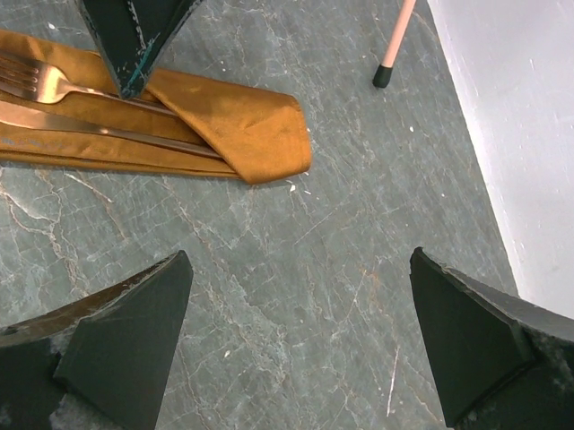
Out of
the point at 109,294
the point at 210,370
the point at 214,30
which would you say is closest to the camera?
the point at 109,294

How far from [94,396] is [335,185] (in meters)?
0.34

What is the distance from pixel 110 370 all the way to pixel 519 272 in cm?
63.5

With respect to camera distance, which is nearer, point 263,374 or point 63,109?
point 63,109

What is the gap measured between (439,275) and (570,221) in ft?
1.77

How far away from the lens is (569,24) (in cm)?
49.2

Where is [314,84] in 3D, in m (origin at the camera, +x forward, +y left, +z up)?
(0.417, -0.030, 0.141)

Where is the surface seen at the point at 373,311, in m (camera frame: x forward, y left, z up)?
(0.392, -0.089, -0.098)

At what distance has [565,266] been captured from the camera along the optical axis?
0.54 m

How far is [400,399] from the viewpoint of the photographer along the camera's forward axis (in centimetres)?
38.6

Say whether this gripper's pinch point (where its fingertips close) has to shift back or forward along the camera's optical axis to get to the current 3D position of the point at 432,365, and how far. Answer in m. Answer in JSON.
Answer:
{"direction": "back", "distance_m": 0.026}

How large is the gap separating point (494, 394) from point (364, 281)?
12.42 inches

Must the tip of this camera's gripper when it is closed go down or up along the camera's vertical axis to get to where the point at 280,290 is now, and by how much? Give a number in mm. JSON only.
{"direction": "down", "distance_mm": 48}

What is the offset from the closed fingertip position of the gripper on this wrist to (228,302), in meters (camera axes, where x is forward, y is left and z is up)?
(0.158, 0.051, -0.052)

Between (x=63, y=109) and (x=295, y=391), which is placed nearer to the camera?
(x=63, y=109)

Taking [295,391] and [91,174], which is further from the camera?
[295,391]

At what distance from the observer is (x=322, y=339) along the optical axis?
0.35 meters

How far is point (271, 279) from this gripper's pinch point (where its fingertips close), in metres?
0.19

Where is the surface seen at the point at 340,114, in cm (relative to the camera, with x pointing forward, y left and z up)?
(43.0, -6.0, 11.2)

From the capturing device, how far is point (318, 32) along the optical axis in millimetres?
440

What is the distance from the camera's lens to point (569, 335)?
0.226 feet

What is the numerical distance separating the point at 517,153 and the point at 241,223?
461 millimetres

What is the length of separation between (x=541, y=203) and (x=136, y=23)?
0.57m

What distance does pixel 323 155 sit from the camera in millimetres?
402

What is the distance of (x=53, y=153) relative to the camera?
249 mm

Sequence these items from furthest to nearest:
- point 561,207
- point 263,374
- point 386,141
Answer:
point 561,207 → point 386,141 → point 263,374

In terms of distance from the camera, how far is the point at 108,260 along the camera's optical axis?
26.6cm
